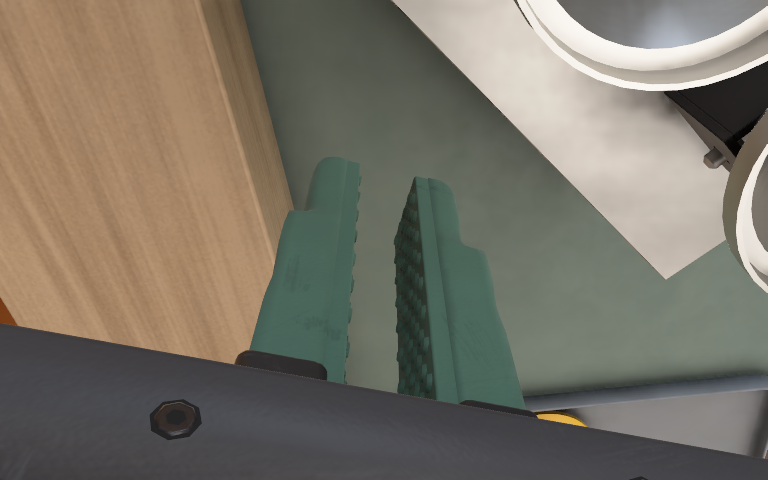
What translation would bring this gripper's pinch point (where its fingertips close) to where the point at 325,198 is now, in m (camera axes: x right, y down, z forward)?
(-0.011, 0.001, -0.026)

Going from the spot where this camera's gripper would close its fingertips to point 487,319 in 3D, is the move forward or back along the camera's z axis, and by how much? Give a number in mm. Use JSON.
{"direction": "back", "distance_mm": 48}

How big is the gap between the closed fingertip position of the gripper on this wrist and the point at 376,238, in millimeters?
353

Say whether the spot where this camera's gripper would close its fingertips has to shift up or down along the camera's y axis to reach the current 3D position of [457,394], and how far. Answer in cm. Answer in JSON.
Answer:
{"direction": "down", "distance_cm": 3.3}

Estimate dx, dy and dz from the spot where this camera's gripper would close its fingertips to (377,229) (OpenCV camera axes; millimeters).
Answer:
(-4, 1, 348)

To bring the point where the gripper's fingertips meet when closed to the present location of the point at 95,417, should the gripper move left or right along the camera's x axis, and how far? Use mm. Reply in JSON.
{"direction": "left", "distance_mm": 25}

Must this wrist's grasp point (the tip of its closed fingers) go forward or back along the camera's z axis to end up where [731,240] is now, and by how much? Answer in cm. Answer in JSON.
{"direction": "forward", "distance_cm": 6.3}

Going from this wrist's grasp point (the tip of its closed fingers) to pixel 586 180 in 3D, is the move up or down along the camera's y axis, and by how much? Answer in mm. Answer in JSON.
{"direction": "up", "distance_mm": 21}

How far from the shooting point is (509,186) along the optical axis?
0.479m

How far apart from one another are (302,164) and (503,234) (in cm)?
17.8

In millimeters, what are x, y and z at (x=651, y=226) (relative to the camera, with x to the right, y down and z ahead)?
(146, -7, 324)

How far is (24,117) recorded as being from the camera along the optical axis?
0.354 meters

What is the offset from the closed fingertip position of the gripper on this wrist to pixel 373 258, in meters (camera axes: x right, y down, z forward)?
(-0.008, 0.026, 0.364)

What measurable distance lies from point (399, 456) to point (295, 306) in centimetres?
3.9

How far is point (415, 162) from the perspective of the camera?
0.468 m

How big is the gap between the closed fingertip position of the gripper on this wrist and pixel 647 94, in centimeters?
19.3

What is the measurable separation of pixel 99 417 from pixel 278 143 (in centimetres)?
41.7

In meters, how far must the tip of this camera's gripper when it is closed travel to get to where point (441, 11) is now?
0.147

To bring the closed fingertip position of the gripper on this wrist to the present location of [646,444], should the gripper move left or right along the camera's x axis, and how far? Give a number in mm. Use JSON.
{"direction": "right", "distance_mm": 33}

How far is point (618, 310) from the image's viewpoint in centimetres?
54.7
